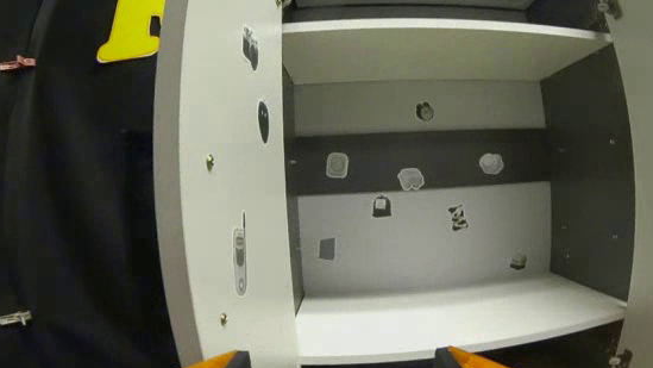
Using depth, how far is the spot at pixel 39,66 from the spot at pixel 364,218?
(a) 148.1 centimetres
(b) 96.5 centimetres
-> b
Using depth, how far is the spot at pixel 168,205 from the spot at pixel 328,63?
(a) 81.7 centimetres
(b) 48.6 centimetres
-> b
Using depth, how far is the spot at pixel 477,131 from the spot at pixel 272,312?
(a) 174.2 centimetres
(b) 97.7 centimetres
(c) 54.8 centimetres
-> c
